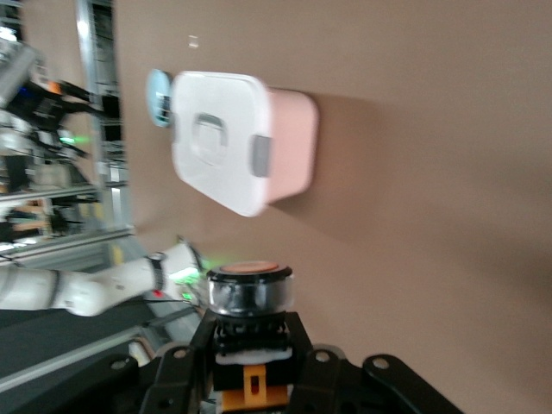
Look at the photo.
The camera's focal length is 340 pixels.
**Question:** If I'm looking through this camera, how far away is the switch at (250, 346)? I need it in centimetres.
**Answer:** Somewhere near 12.4 centimetres.

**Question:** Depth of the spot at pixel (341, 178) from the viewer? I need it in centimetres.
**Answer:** Roughly 59.5 centimetres from the viewpoint.

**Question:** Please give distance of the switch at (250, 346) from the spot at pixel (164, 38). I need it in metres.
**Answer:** Just about 1.124 metres.

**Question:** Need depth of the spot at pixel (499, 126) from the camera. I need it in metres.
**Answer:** I'd say 0.397 metres.

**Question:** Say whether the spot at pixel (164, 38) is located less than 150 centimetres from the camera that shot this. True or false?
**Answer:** True.

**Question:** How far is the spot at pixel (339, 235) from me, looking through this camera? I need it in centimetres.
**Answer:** The depth is 62.1 centimetres.

